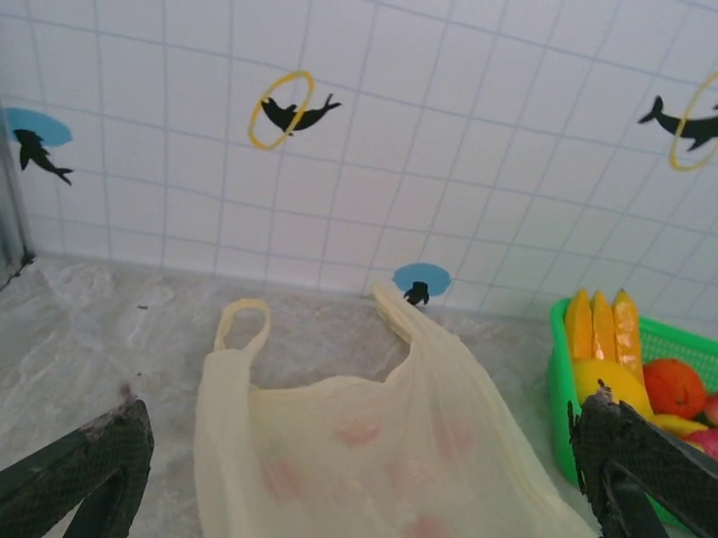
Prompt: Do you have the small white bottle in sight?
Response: No.

